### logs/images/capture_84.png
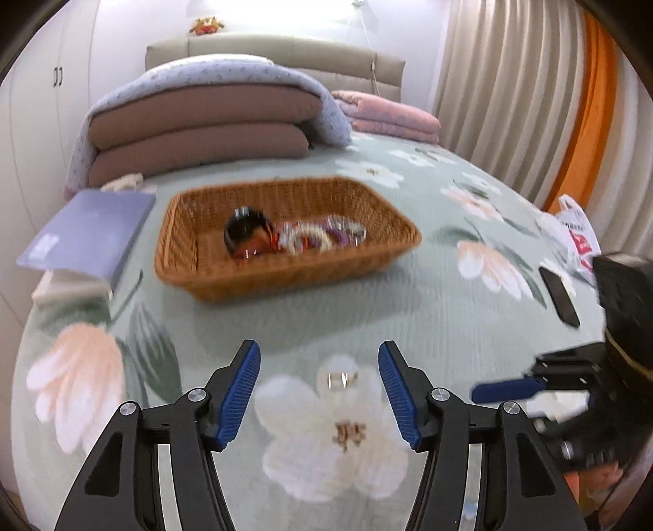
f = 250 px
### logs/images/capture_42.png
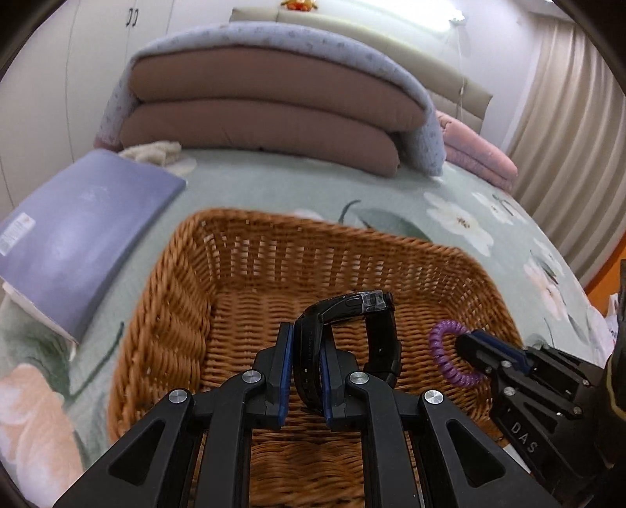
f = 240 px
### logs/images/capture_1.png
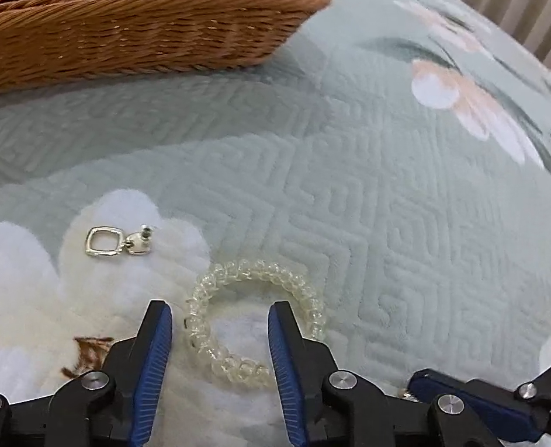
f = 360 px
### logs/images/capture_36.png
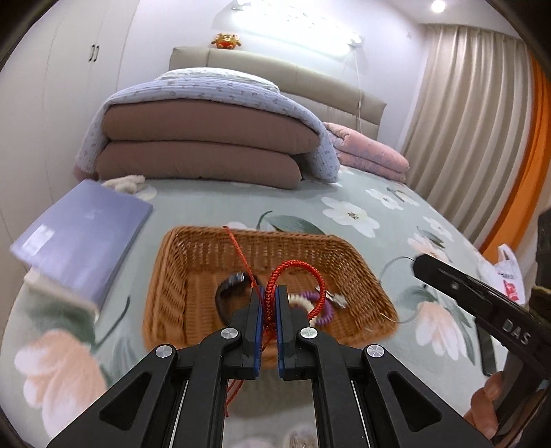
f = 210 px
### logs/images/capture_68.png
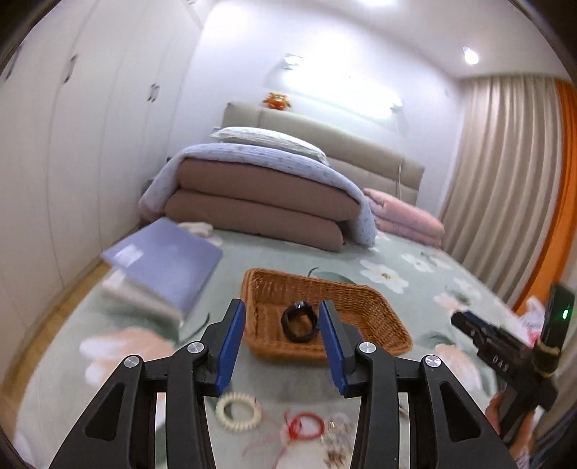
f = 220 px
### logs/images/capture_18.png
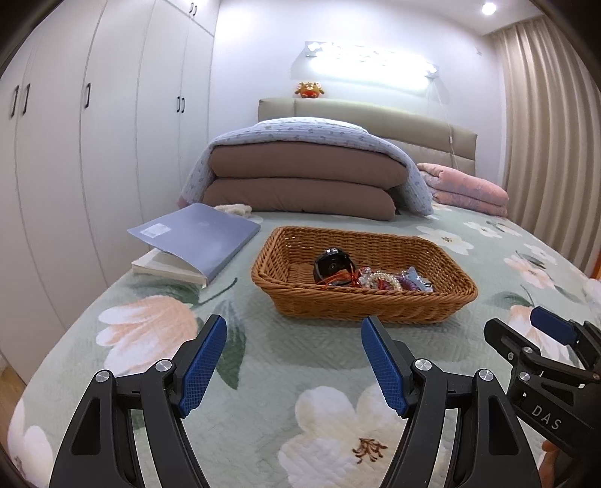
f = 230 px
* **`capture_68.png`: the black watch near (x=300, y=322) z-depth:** 36.2 cm
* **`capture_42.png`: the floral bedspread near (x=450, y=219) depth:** 42.3 cm
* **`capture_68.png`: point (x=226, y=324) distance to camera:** 9.3 cm
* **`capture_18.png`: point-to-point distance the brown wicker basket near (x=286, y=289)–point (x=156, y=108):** 148.5 cm
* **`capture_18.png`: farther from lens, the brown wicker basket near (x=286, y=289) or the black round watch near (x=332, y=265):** The black round watch
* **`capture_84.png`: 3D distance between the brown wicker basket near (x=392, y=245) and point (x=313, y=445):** 19.9 cm
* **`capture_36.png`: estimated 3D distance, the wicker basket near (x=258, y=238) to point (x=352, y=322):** 18.0 cm
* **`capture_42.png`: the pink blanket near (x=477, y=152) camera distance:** 87.3 cm
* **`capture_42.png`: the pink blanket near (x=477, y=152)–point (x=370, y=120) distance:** 88.5 cm
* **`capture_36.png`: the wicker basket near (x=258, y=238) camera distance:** 29.8 cm
